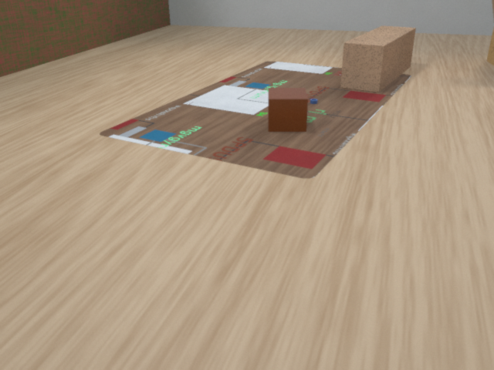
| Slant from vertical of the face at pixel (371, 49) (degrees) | 0° |
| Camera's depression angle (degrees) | 27° |
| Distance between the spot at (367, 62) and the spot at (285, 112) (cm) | 22 centimeters |
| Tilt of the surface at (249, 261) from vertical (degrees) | 90° |
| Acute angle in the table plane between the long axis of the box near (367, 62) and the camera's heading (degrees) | 31° |
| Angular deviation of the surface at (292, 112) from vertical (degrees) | 0° |
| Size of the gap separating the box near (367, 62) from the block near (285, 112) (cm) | 17 centimeters |
